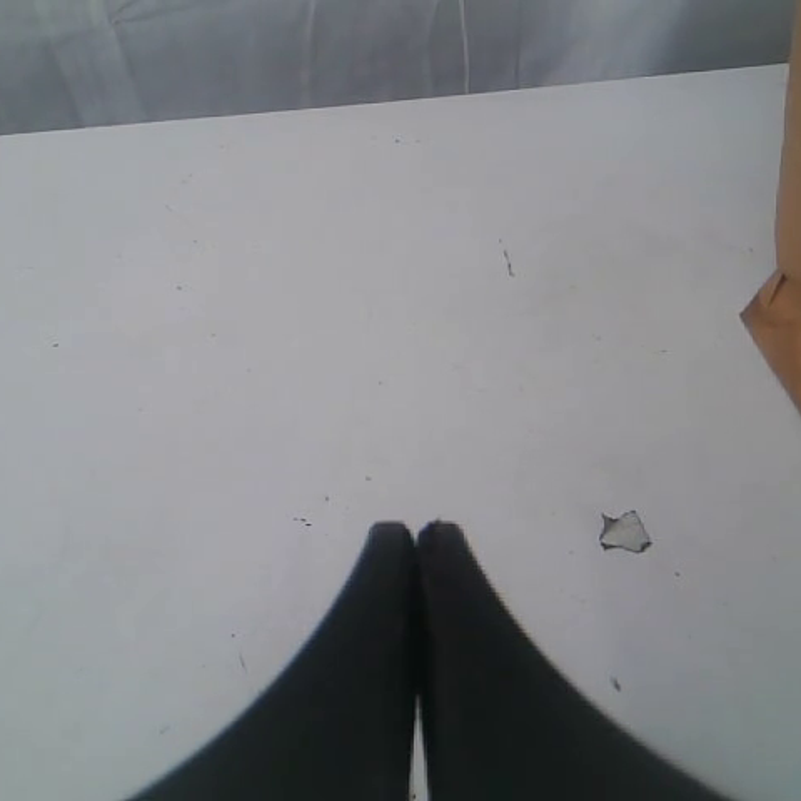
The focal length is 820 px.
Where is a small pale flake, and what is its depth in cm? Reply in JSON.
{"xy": [626, 531], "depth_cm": 35.1}
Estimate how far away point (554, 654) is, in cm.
31.0
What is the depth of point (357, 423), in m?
0.410
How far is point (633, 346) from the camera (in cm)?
44.4
